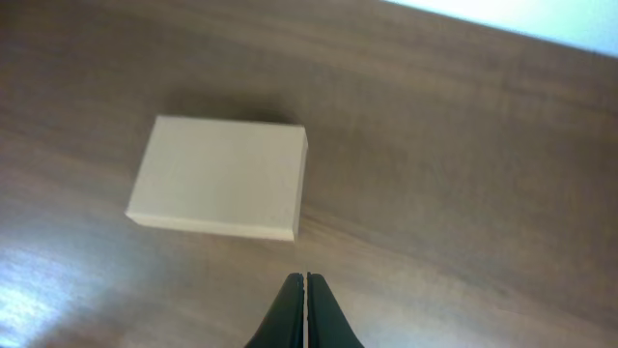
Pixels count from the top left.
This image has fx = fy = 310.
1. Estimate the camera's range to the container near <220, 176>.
14.6 inches
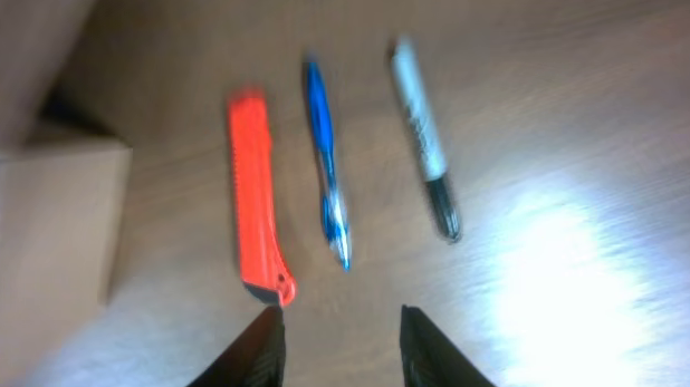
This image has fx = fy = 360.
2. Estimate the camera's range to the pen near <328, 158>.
9.7 inches
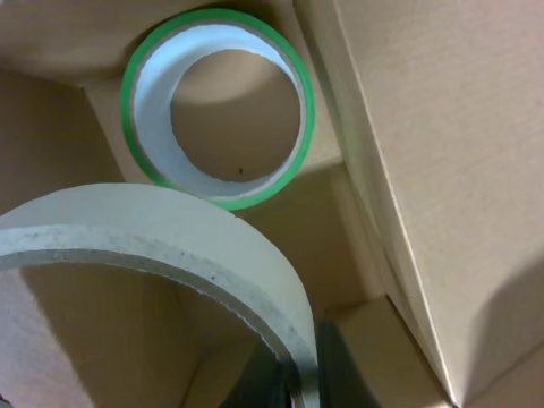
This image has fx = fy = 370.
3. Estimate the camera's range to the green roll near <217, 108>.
8.7 inches
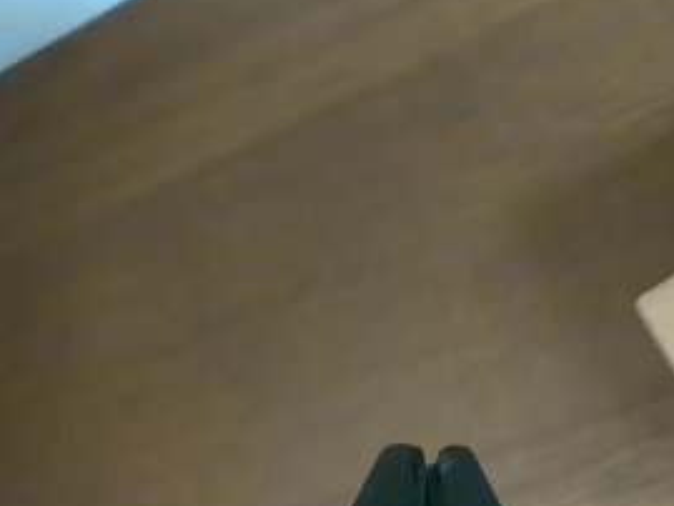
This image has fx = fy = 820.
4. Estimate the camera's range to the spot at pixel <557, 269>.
17.5 inches
